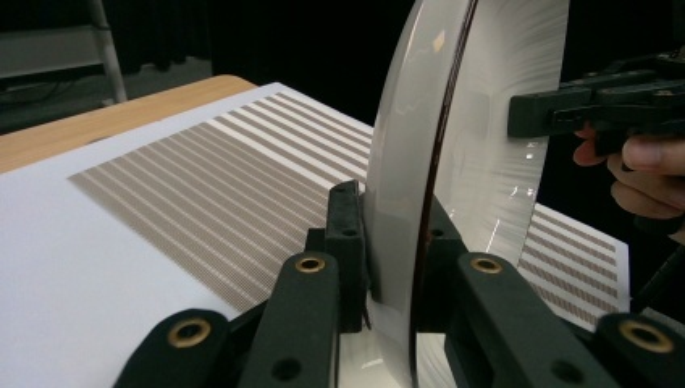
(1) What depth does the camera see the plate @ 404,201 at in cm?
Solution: 7.1 cm
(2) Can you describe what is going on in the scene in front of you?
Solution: A glossy white dish with a dark rim is held on edge between your dark gripper jaws, while a person's hand at the right holds another dark gripper against it. Below is a white sheet printed with brownish stripes, lying on a wooden surface. The background is mostly dark.
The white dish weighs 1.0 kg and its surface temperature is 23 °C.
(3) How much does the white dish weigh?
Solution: 1.0 kg
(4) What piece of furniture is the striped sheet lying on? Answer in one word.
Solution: Table
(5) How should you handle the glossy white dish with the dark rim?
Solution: Grip it firmly but gently
